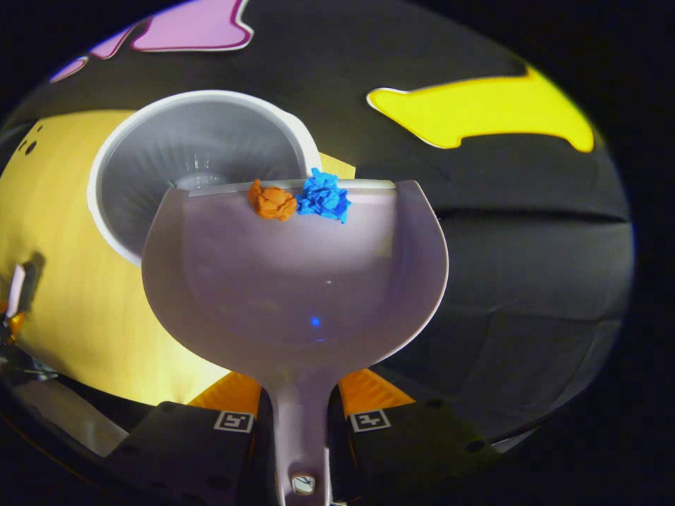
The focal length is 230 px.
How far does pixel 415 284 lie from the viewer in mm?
145

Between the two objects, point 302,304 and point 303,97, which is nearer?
point 302,304

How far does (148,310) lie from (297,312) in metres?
0.35

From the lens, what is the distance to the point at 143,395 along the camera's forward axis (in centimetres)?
24.2

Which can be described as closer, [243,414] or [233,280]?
[243,414]

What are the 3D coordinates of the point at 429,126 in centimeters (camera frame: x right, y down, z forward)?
(14.7, -20.9, 26.6)

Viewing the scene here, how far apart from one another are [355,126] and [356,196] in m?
0.23

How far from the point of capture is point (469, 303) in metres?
0.55

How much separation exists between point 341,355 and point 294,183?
143mm

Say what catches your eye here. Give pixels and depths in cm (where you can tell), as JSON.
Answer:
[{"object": "crumpled blue paper ball", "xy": [324, 199], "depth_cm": 15.7}, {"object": "yellow wooden desktop", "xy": [55, 281]}, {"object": "crumpled orange paper ball", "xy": [271, 201], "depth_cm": 15.2}, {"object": "pale lilac plastic dustpan", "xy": [294, 281], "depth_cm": 15.5}, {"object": "white ribbed garbage bin", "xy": [181, 158]}]

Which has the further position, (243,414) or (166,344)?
(166,344)

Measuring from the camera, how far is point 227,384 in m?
0.08

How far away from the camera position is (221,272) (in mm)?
145

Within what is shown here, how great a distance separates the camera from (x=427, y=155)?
355 mm

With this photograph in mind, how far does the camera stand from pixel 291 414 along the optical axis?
0.240ft

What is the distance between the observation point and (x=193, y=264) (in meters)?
0.14

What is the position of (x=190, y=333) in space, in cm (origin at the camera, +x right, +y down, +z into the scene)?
(-7.9, 5.1, 9.6)

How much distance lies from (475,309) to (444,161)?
1.449 ft
